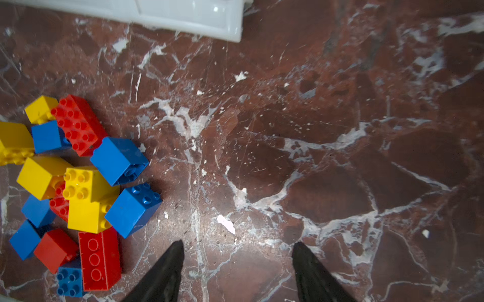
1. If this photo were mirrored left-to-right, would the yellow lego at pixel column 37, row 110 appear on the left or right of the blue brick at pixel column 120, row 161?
right
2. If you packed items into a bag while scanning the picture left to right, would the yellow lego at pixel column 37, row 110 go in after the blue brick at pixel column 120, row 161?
no
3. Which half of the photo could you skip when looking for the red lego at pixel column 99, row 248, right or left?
right
